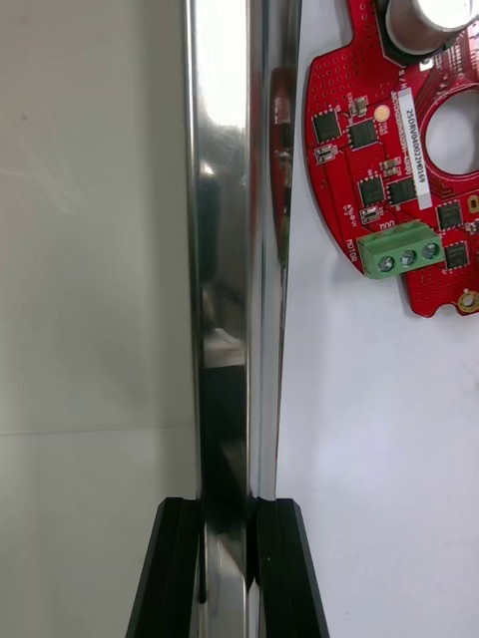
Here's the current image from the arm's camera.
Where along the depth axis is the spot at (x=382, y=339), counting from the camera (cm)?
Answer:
11.9
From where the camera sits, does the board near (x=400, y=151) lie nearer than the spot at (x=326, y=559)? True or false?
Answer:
true
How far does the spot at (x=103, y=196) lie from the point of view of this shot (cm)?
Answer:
10.1
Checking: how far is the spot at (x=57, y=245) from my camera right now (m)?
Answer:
0.104
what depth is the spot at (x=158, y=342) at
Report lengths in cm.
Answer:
11.4
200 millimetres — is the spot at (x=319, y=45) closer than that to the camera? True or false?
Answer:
true
